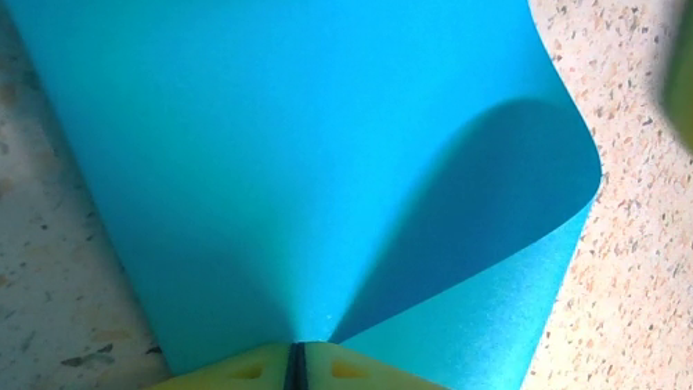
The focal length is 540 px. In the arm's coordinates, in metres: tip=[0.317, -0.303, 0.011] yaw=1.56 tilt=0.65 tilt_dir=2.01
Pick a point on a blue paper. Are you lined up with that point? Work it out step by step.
Blue paper: at (332, 143)
Going straight down, the gripper lands at: (291, 365)
Error right in the image ≈ 0.008 m
Error up in the image ≈ 0.038 m
Image right, in the arm's axes = (cos(yaw), sin(yaw)) = (cos(1.56), sin(1.56)) = (0.011, 1.000)
Image up, in the arm's axes = (-sin(yaw), cos(yaw)) = (-1.000, 0.011)
Move = error right × image right + error up × image up = 0.008 × (0.011, 1.000) + 0.038 × (-1.000, 0.011) = (-0.038, 0.008) m
Goal = tip + move = (0.317, -0.303) + (-0.038, 0.008) = (0.279, -0.295) m
Length of the move = √((-0.038)² + 0.008²) = 0.039 m
Lined up (within 0.02 m)? 0.039 ≥ 0.02, so no
